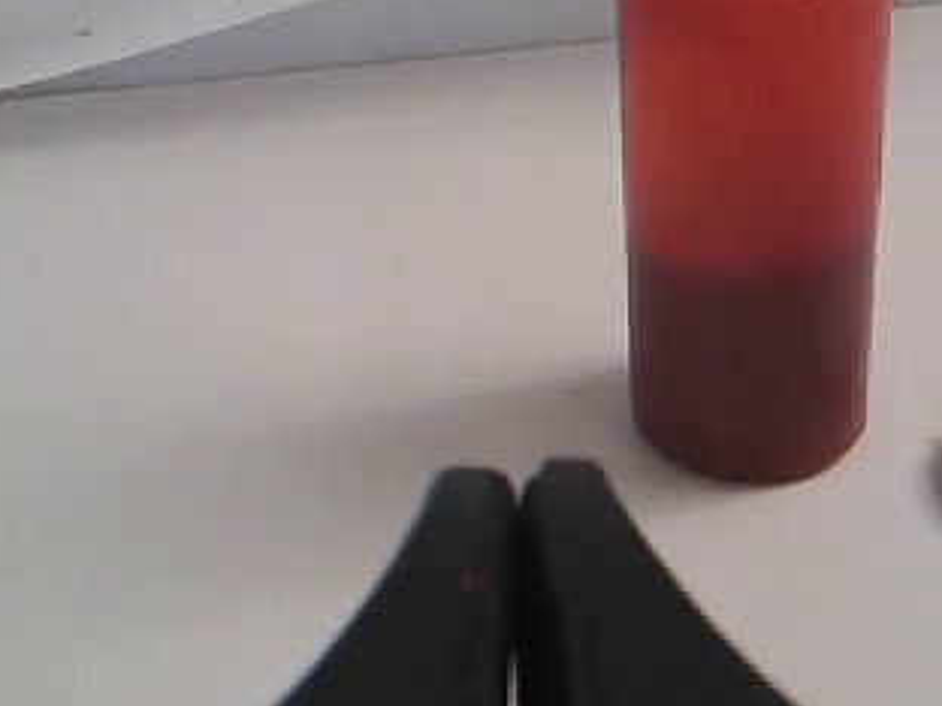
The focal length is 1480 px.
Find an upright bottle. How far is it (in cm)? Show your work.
Position in the image: (753, 227)
Edge pixels: (619, 81), (885, 96)
Apparent size = sqrt((885 - 619)**2 + (96 - 81)**2) = 266 px
Actual size ~ 6.5 cm
Distance from the camera = focal length * actual size / apparent size = 1480 * 6.5 / 266 = 36.2 cm
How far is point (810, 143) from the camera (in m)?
0.360
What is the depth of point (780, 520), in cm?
39.2
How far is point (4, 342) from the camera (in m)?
0.494
